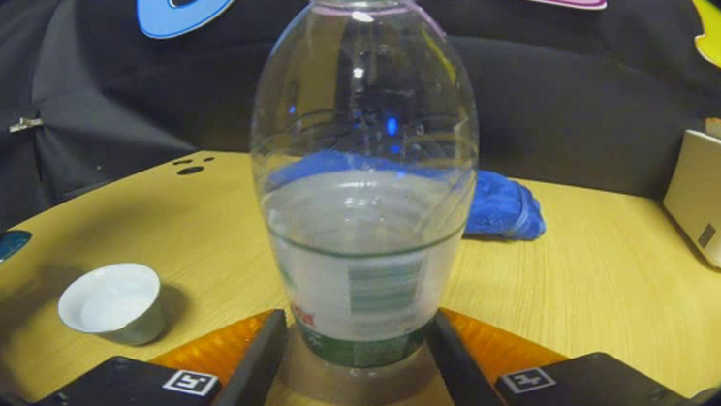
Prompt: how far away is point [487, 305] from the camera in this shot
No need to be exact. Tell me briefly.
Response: Depth: 188 millimeters.

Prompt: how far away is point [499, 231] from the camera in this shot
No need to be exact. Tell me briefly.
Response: Depth: 257 millimeters.

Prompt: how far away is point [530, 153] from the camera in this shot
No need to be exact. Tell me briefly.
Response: Depth: 407 millimeters.

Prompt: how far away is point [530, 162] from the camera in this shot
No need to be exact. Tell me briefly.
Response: Depth: 418 millimeters.

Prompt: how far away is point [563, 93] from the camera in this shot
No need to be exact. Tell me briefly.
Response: Depth: 323 millimeters.

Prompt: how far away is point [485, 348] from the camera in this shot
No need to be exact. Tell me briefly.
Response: Depth: 97 millimeters.

